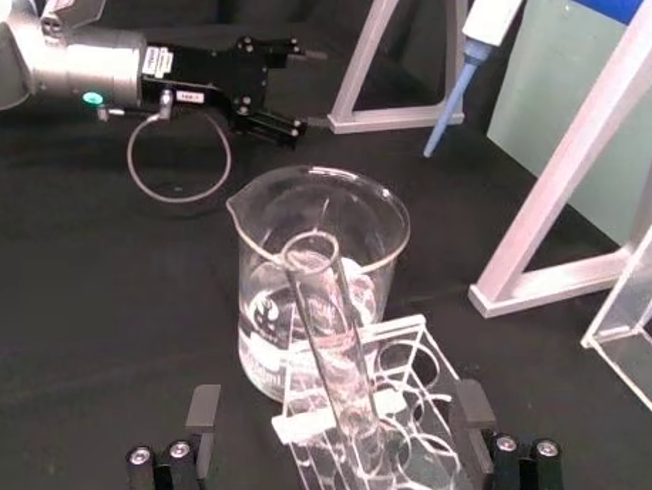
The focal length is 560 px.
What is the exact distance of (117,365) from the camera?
13.97 inches

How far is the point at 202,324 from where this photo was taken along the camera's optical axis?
389 mm

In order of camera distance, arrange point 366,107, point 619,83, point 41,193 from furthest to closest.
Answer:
point 366,107
point 41,193
point 619,83

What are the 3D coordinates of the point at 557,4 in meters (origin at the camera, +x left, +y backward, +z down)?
(-0.352, -0.857, -0.366)

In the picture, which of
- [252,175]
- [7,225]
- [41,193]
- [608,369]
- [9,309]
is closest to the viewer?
[9,309]

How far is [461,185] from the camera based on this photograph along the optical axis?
22.65 inches

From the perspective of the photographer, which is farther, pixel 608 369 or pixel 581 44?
pixel 581 44

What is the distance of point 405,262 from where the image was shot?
47.8 cm

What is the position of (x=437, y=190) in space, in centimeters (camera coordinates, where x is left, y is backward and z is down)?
(-11.1, -56.4, -5.5)

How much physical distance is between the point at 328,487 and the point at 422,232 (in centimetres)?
25.9

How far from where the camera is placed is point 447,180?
1.900 feet

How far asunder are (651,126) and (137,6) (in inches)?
29.07

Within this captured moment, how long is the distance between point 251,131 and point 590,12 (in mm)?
625

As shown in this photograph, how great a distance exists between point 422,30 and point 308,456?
785mm

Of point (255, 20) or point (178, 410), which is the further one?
point (255, 20)

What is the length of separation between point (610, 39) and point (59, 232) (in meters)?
0.766

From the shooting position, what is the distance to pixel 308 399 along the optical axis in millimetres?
321

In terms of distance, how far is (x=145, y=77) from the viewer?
41.5 cm

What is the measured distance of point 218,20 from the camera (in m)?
0.843

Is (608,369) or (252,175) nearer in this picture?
(608,369)

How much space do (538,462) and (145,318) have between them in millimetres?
304

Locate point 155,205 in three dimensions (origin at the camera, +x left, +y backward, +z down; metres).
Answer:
(0.149, -0.482, -0.034)

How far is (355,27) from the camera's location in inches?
35.27
